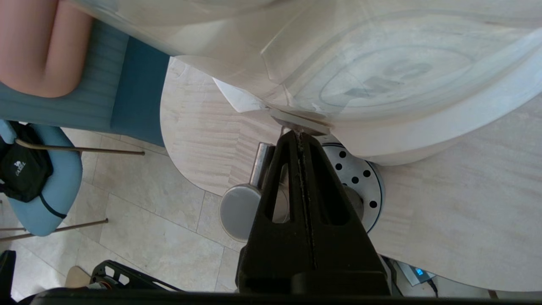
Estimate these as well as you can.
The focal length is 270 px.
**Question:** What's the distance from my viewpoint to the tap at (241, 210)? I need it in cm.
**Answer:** approximately 12.2 cm

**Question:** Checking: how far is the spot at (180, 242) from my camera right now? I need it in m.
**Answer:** approximately 1.474 m

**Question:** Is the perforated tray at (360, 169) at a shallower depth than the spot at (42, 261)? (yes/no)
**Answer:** yes

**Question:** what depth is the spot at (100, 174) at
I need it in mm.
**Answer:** approximately 1814 mm

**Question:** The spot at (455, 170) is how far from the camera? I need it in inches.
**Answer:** approximately 12.0 in

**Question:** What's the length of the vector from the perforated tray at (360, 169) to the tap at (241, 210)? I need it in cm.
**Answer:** approximately 21.6 cm

